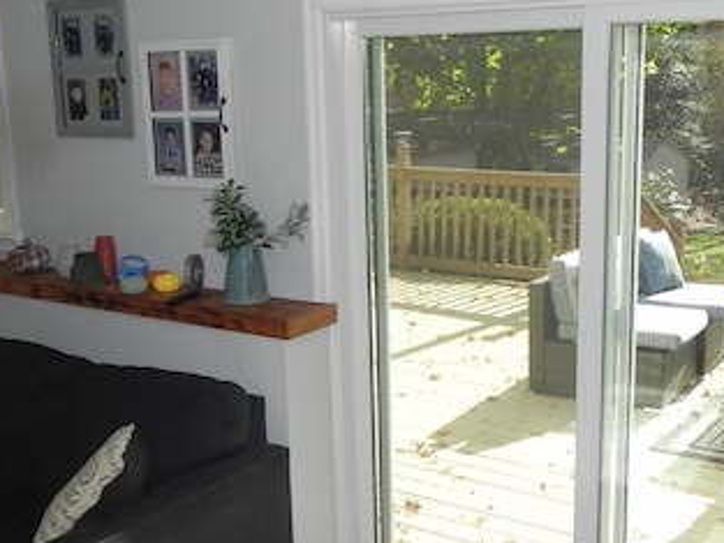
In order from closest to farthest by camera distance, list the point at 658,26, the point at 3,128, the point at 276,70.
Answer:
the point at 658,26 < the point at 276,70 < the point at 3,128

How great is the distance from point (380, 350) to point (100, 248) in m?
1.07

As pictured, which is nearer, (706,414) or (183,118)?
(706,414)

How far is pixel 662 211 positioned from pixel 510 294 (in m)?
0.55

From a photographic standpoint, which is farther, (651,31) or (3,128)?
(3,128)

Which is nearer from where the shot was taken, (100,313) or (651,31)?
(651,31)

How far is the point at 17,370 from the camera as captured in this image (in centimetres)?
374

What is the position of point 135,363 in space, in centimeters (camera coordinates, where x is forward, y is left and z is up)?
(386, 79, -32)

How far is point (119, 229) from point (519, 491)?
5.45 feet

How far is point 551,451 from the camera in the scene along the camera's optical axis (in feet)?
10.9

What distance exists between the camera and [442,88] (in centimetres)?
328

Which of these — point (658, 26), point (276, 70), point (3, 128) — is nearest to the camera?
point (658, 26)

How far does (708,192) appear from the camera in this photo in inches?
113

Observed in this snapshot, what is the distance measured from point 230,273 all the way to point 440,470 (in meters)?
0.93

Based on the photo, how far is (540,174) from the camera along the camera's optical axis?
315cm

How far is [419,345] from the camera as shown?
3.57 m

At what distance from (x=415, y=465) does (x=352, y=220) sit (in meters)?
0.84

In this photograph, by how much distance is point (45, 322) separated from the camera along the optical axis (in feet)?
13.4

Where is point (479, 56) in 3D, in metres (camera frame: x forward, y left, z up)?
(3.19, -0.33, 0.60)

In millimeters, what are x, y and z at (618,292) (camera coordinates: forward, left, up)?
(3065, -694, -58)

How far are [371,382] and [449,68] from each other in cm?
104

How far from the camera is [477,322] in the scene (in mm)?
3418

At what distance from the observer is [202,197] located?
368 cm
